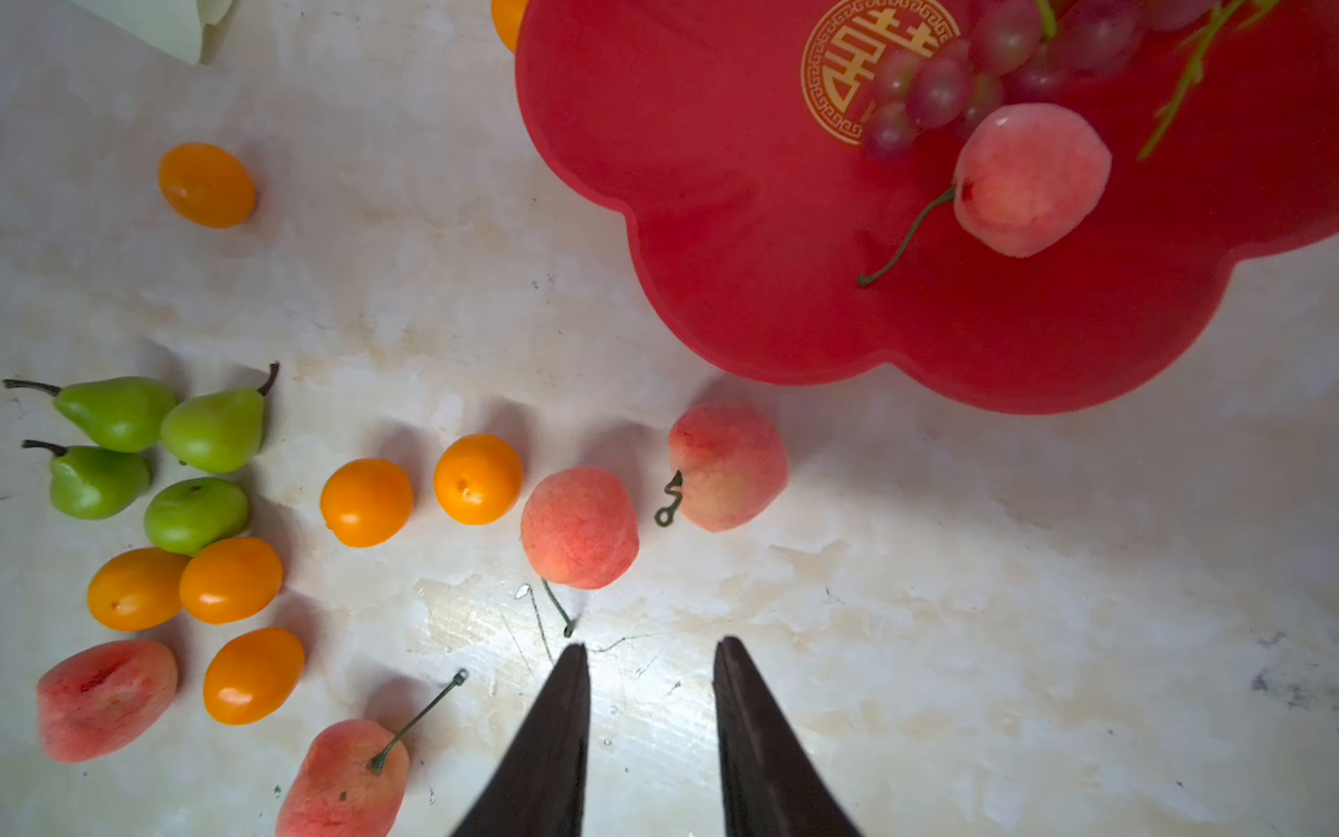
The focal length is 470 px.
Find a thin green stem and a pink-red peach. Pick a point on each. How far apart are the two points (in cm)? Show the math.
Thin green stem: pixel (457, 681), depth ≈ 19.6 cm
Pink-red peach: pixel (727, 448), depth ≈ 15.2 cm
Difference in the image plane ≈ 14.2 cm
Depth difference = 19.6 − 15.2 = 4.4 cm
Straight-line distance = √(difference in the image plane² + depth difference²) = √(14.2² + 4.4²) = 14.9 cm
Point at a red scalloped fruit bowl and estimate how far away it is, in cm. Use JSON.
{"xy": [671, 102], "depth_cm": 18.1}
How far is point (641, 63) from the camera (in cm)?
17.3
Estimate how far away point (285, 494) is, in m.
0.215
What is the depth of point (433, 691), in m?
0.200
